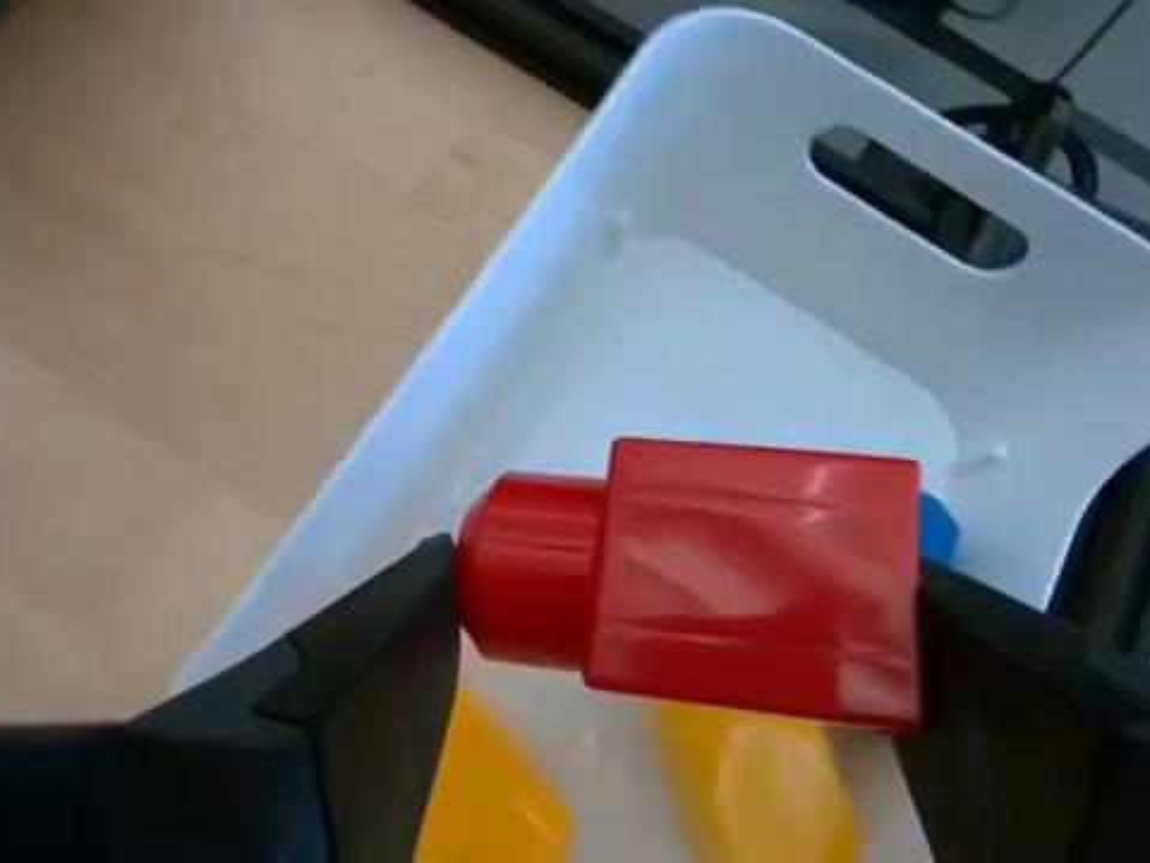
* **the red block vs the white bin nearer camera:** the red block
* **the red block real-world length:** 5.4 cm
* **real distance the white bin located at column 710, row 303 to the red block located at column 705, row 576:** 16.2 cm
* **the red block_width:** 3.0 cm
